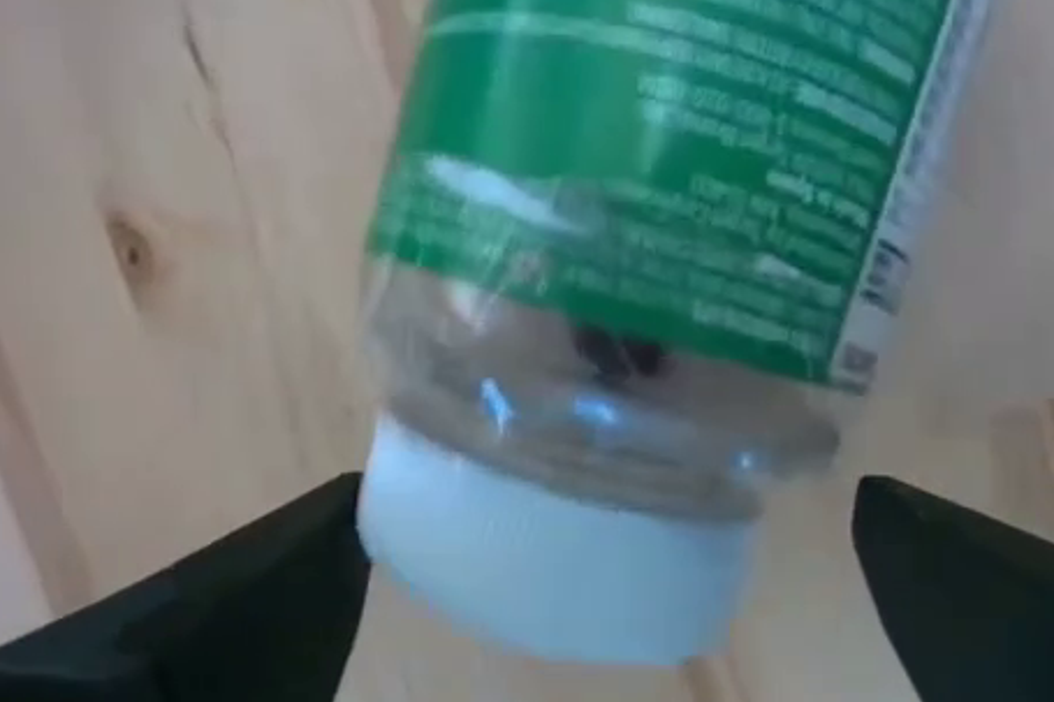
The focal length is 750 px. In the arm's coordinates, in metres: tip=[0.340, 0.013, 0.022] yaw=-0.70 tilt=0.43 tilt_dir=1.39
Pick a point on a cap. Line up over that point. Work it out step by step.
Cap: pixel (540, 554)
Going straight down, the gripper lands at: (620, 506)
Error right in the picture ≈ -0.004 m
Error up in the picture ≈ -0.001 m
Picture right, in the arm's axes = (cos(yaw), sin(yaw)) = (cos(-0.70), sin(-0.70)) = (0.765, -0.644)
Picture up, in the arm's axes = (-sin(yaw), cos(yaw)) = (0.644, 0.765)
Move = error right * picture right + error up * picture up = -0.004 * (0.765, -0.644) + (-0.001) * (0.644, 0.765) = (-0.004, 0.002) m
Target = tip + move = (0.340, 0.013) + (-0.004, 0.002) = (0.336, 0.015) m
Length of the move = sqrt((-0.004)^2 + 0.002^2) = 0.004 m
Lined up before the move (within 0.02 m)? 0.004 < 0.02, so yes
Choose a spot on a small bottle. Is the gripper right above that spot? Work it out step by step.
Small bottle: pixel (675, 121)
Going straight down, the gripper lands at: (620, 506)
Error right in the picture ≈ 0.011 m
Error up in the picture ≈ 0.042 m
Picture right, in the arm's axes = (cos(yaw), sin(yaw)) = (cos(-0.70), sin(-0.70)) = (0.765, -0.644)
Picture up, in the arm's axes = (-sin(yaw), cos(yaw)) = (0.644, 0.765)
Move = error right * picture right + error up * picture up = 0.011 * (0.765, -0.644) + 0.042 * (0.644, 0.765) = (0.035, 0.025) m
Target = tip + move = (0.340, 0.013) + (0.035, 0.025) = (0.375, 0.038) m
Length of the move = sqrt(0.035^2 + 0.025^2) = 0.043 m
Lined up (within 0.02 m)? 0.043 >= 0.02, so no
